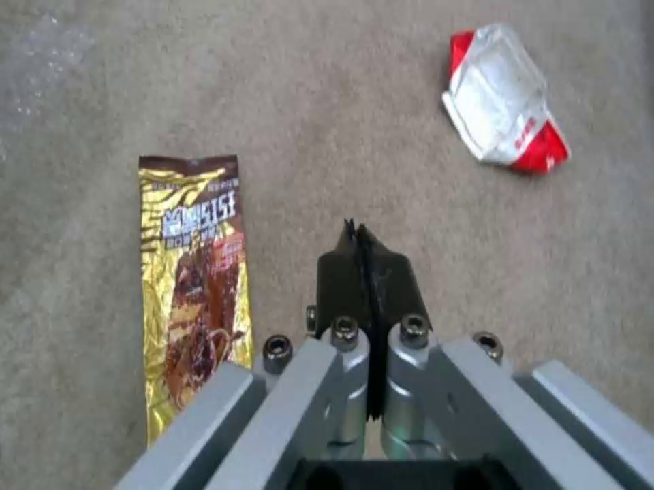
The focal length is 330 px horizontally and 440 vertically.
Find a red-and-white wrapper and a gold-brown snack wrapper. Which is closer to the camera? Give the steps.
Red-and-white wrapper: pixel (494, 99), depth ~ 34.3 cm
Gold-brown snack wrapper: pixel (194, 267), depth ~ 24.6 cm
Compare the depths: 24.6 < 34.3
Closer: gold-brown snack wrapper
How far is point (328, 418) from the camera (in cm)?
7.9
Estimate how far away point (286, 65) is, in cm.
33.6
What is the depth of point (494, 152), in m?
0.343
